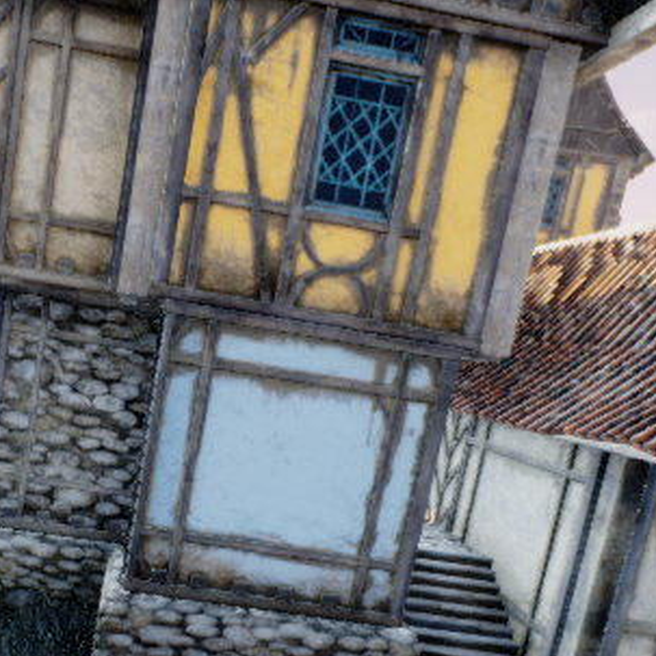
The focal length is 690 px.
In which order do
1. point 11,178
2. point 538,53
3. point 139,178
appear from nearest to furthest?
point 139,178, point 11,178, point 538,53

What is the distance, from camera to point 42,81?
7.37 m

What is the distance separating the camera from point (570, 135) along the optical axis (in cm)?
2092

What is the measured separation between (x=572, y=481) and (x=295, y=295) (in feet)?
12.7

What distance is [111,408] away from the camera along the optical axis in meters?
8.06

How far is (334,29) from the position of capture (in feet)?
23.8

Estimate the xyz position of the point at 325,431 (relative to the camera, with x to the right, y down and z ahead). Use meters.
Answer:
(-0.05, 1.08, 7.13)

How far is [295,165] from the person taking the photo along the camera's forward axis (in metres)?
7.15

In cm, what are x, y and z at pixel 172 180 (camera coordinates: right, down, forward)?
(-153, -137, 679)

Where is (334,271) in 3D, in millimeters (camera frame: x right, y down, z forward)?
(6, -510, 7240)

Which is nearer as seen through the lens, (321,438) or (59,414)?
(321,438)

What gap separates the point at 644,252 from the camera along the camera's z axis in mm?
10999

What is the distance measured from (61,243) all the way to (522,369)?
252 inches

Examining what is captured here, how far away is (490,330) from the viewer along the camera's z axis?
765 centimetres

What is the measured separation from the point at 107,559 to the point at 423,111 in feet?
19.5

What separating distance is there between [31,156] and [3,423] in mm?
3047

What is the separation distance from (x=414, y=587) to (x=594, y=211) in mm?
14688

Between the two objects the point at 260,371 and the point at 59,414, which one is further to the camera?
the point at 59,414

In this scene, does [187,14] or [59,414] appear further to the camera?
[59,414]

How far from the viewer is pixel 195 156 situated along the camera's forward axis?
6901 millimetres

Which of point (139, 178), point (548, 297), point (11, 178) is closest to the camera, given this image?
point (139, 178)

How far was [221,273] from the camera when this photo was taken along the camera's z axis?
695cm

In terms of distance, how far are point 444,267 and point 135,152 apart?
3.30m
